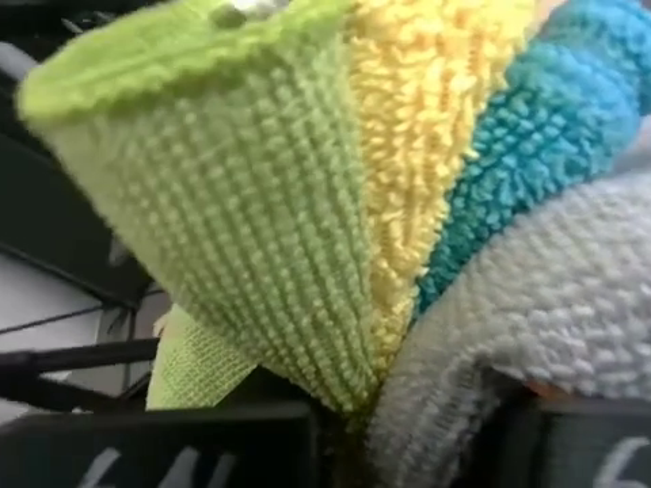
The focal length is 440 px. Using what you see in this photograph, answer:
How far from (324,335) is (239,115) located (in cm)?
3.7

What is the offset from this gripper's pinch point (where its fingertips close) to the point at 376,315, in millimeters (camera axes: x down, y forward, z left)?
(-7, -33, 0)

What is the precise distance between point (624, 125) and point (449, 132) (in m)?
0.03

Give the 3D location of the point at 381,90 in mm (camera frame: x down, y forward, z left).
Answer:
(-24, 69, -9)

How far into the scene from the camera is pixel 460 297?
7.0cm

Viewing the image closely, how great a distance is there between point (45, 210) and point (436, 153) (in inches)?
111.21

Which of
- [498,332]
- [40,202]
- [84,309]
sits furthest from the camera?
[84,309]

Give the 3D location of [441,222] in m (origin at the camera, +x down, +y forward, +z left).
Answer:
(-0.004, 0.076, -0.020)

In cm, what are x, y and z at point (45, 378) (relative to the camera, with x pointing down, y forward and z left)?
(16.2, 51.8, 33.7)

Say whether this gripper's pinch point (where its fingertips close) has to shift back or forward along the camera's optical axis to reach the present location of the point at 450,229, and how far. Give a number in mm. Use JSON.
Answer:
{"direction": "back", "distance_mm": 32}

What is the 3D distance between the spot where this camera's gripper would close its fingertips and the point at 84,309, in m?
2.97

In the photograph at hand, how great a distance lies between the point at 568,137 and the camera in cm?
7.2

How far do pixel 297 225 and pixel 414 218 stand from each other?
20mm

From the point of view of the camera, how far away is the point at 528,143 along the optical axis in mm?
73

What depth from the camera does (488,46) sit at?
7.2cm

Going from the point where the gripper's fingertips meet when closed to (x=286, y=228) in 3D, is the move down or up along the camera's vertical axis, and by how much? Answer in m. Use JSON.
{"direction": "up", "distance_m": 0.021}

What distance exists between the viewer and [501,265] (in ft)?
0.23

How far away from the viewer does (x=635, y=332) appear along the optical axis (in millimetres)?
59

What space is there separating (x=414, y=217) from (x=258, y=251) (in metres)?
0.03

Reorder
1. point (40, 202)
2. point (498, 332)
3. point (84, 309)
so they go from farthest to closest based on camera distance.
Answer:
1. point (84, 309)
2. point (40, 202)
3. point (498, 332)

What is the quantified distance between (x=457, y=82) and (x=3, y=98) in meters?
2.93

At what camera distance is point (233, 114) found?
0.06m

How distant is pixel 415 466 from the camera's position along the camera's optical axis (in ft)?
0.20

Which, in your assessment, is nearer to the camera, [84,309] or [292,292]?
[292,292]

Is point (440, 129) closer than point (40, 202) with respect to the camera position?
Yes

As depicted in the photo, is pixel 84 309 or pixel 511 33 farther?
pixel 84 309

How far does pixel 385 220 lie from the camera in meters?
0.07
